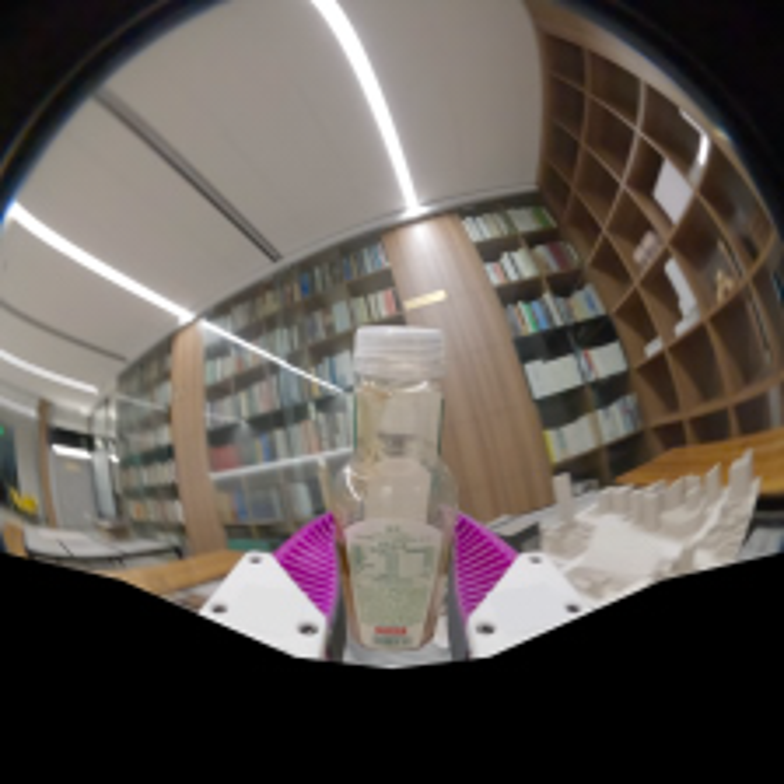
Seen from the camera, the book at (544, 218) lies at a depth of 233 centimetres.
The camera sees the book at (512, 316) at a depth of 225 centimetres.
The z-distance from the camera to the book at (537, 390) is 208 centimetres.
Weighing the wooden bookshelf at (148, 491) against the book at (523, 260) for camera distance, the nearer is the book.
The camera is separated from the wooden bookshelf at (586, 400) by 206 centimetres.
